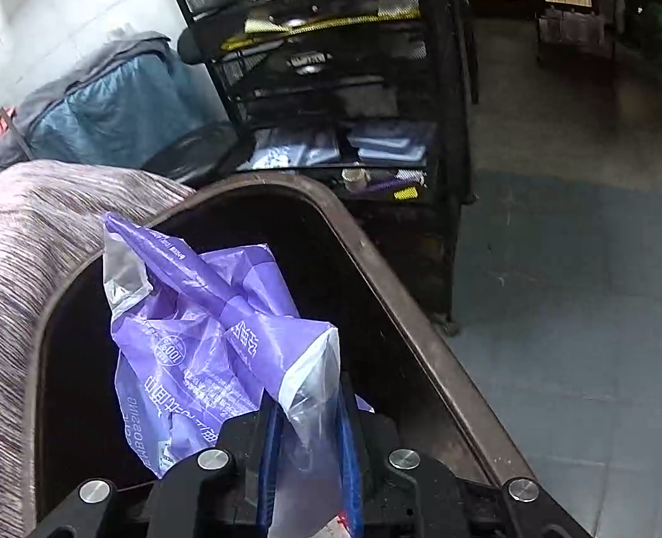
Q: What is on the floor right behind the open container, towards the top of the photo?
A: A black shelving rack stands just behind the container.
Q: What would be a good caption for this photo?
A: A gripper holds a crumpled purple plastic wrapper over an open bin.
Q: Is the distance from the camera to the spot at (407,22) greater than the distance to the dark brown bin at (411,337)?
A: Yes
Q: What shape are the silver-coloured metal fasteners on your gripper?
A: Round, like small discs
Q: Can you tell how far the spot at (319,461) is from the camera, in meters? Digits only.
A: 0.101
